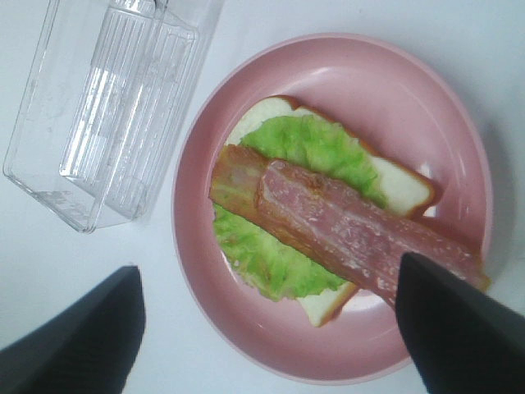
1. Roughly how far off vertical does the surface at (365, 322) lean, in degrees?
About 75°
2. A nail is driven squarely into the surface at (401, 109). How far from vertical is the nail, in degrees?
About 13°
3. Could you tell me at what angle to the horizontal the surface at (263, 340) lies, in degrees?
About 54°
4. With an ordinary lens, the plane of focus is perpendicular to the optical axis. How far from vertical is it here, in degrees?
About 60°
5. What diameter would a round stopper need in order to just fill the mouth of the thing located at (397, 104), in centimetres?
About 19.9 cm
